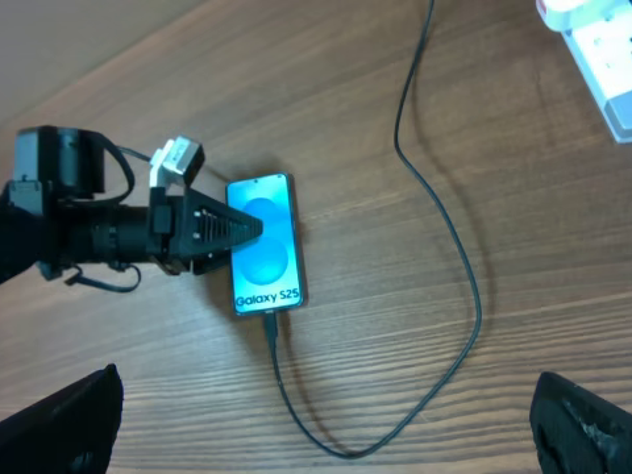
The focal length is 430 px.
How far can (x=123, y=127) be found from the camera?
2.064ft

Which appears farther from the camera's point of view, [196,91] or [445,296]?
[196,91]

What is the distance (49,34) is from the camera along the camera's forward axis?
2.090 feet

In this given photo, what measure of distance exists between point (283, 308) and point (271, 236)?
0.245ft

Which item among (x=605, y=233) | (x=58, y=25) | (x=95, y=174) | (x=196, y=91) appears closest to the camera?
(x=605, y=233)

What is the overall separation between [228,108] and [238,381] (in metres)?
0.325

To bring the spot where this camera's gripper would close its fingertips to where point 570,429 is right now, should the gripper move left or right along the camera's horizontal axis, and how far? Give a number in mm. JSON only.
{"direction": "right", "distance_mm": 46}

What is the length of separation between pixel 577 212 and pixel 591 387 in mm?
131

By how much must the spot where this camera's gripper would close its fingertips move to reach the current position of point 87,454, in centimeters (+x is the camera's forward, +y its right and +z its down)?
(-1.0, -4.7, 0.8)

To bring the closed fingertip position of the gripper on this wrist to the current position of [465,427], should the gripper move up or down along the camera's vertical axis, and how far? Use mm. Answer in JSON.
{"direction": "down", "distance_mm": 114}

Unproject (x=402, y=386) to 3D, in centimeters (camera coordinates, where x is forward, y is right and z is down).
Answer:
(35.8, 7.3, 12.6)

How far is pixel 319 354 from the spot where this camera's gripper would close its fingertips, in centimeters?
31.4

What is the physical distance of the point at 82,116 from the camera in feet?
2.249

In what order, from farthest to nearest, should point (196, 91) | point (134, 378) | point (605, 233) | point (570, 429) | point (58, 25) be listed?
point (58, 25)
point (196, 91)
point (134, 378)
point (605, 233)
point (570, 429)

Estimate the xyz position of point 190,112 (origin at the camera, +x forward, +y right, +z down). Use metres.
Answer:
(0.568, -0.166, -0.165)

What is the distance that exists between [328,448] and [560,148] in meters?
0.323

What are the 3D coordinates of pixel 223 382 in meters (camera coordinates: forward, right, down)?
(0.441, -0.095, 0.149)

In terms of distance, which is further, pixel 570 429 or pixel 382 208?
pixel 382 208

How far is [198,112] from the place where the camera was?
56.2 centimetres

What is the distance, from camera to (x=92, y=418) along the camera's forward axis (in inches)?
3.33

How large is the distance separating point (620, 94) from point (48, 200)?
45.3cm

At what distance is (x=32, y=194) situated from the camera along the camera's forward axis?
342 mm

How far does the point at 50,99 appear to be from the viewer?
0.747 metres

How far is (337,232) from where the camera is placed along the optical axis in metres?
0.422

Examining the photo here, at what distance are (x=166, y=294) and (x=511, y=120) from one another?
1.347 ft

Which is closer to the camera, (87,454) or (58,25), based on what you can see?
(87,454)

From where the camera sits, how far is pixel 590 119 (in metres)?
0.340
